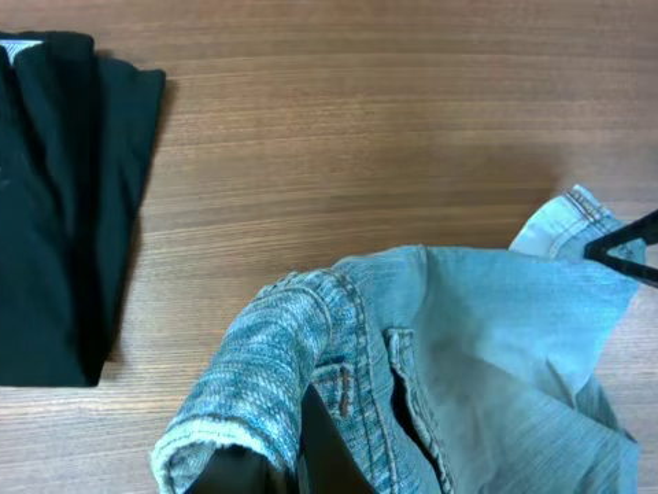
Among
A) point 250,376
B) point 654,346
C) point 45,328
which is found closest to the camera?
point 250,376

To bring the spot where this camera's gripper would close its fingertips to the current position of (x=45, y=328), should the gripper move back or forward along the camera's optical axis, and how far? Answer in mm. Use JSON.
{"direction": "forward", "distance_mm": 181}

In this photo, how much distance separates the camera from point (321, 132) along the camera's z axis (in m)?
0.369

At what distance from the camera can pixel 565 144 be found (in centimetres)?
40.4

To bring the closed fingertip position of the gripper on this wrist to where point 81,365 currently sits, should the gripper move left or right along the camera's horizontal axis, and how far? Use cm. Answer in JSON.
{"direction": "left", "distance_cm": 15.4}

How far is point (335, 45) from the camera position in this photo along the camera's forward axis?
38.0 centimetres

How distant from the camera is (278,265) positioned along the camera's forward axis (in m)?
0.350

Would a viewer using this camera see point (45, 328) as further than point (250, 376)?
Yes

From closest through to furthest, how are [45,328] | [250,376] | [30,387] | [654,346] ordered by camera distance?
[250,376]
[45,328]
[30,387]
[654,346]

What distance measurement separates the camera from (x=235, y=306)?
1.116 ft

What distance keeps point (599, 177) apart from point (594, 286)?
13.0 centimetres

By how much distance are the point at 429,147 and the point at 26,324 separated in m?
0.332

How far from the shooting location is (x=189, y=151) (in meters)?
0.349

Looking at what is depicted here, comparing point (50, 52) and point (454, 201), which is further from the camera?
point (454, 201)

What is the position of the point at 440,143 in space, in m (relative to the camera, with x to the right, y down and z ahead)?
(0.093, -0.087, 0.385)

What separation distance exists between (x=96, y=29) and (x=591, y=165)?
17.13 inches

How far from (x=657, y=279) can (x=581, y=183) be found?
131 millimetres

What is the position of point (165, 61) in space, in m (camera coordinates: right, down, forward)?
(-0.135, -0.153, 0.354)

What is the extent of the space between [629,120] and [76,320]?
48.3cm

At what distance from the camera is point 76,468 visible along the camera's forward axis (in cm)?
30.7

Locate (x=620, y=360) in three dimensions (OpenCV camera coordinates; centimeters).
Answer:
(23.9, 9.4, 38.8)

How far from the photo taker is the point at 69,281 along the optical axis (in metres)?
0.283

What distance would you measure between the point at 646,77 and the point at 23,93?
51.2 cm

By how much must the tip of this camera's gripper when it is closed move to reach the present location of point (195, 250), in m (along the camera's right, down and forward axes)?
(-0.095, -0.031, 0.246)

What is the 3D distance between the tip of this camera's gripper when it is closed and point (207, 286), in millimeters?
258

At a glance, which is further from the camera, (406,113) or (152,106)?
(406,113)

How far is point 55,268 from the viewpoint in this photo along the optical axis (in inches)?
11.06
